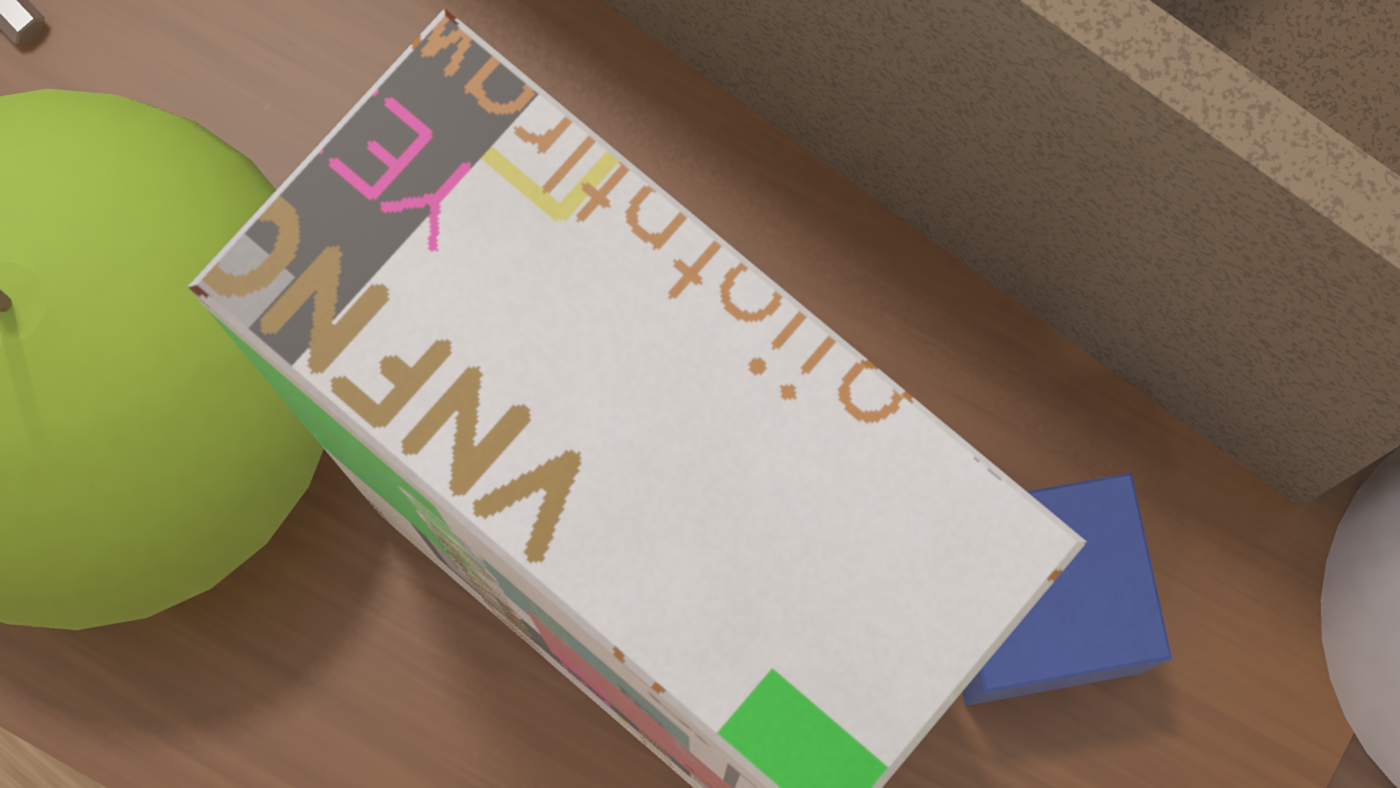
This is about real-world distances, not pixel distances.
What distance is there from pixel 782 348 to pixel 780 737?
4.0cm

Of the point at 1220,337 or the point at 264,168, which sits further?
the point at 264,168

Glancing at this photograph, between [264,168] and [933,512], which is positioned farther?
[264,168]

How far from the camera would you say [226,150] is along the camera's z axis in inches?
15.10

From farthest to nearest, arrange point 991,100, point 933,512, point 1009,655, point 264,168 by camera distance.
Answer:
point 264,168, point 1009,655, point 991,100, point 933,512

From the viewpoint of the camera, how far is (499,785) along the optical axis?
41.7cm

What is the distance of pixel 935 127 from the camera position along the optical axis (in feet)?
1.251

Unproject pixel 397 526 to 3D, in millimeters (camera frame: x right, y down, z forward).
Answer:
(-49, 21, 407)

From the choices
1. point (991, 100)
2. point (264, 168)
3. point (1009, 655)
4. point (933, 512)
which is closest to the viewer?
point (933, 512)

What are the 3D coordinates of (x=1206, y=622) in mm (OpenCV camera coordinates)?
(85, 38, 422)

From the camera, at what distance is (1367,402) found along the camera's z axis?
359 millimetres

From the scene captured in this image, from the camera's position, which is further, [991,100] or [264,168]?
[264,168]

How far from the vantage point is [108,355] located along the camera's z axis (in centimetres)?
35.4

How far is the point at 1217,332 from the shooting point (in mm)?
376

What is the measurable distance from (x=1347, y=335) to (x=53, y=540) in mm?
183

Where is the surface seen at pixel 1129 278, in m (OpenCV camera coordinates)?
(0.065, -0.018, 0.382)

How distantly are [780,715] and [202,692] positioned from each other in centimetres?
19.1

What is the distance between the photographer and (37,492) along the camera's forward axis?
1.166ft

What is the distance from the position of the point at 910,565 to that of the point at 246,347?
0.078 meters

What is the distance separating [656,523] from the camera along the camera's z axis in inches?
10.09

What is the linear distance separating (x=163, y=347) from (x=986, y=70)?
0.400 feet

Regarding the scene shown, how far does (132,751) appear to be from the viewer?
16.44 inches

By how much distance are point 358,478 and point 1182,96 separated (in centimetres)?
12.7
